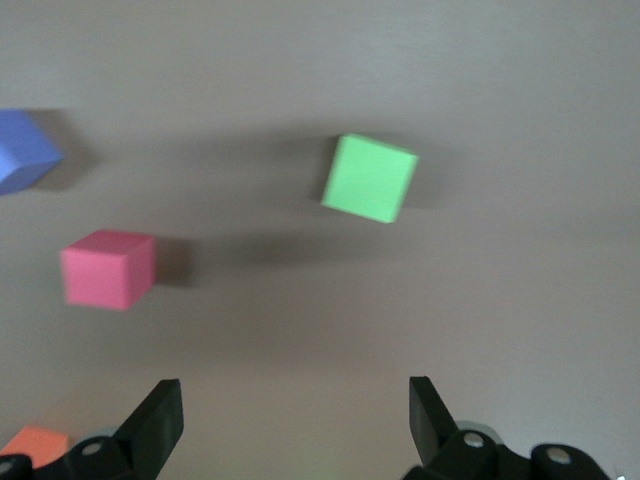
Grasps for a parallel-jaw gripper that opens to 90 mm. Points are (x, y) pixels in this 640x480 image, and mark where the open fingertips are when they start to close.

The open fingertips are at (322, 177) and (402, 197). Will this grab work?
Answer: Yes

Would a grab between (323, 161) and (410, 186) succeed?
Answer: Yes

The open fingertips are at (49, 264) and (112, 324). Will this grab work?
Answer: No

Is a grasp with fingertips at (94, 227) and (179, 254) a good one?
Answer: No

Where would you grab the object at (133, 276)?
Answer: [[83, 232], [147, 295]]

